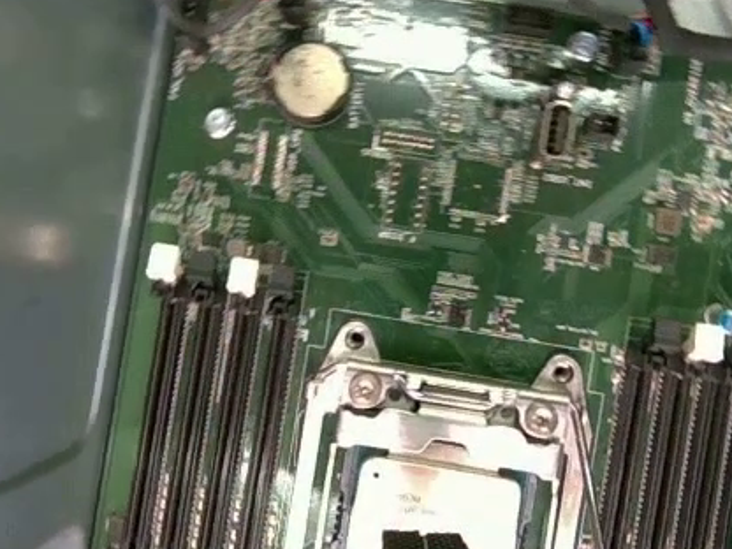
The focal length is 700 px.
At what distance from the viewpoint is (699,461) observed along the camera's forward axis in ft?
0.590

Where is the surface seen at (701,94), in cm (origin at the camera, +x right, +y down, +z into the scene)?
(9.0, -4.8, 18.5)

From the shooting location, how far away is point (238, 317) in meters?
0.185

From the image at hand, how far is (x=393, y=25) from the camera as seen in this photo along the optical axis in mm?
189

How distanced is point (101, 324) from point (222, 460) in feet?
0.157

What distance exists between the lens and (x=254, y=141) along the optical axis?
7.50 inches

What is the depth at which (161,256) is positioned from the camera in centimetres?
17.3

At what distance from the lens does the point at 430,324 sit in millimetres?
188

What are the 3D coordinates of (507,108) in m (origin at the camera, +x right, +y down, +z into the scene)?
(0.038, -0.045, 0.187)

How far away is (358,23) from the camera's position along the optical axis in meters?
0.189

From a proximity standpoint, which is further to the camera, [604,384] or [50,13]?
[604,384]

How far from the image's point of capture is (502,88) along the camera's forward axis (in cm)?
18.7

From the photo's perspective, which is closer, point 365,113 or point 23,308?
point 23,308

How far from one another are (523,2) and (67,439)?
17.1 cm

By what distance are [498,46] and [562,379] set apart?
0.091 meters

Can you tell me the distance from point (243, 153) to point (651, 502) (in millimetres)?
142
